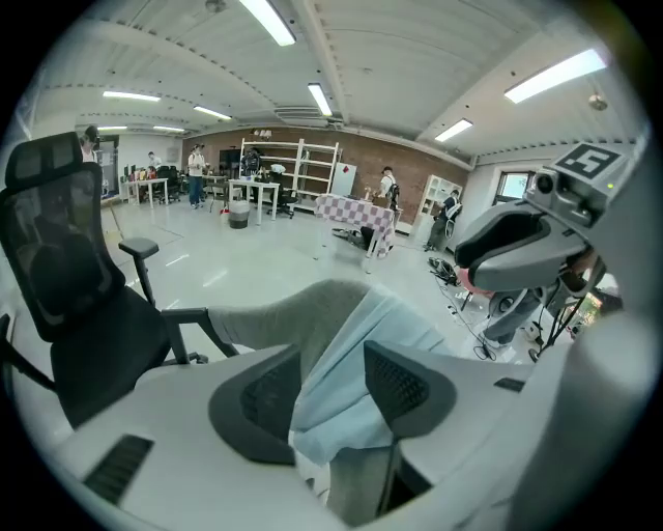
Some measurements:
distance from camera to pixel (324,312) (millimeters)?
230 mm
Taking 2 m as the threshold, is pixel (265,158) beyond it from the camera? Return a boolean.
true
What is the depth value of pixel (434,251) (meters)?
3.580 m
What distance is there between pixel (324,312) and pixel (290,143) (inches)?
188.5 in
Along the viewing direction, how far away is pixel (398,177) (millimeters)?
3993 mm
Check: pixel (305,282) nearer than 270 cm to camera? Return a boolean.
true
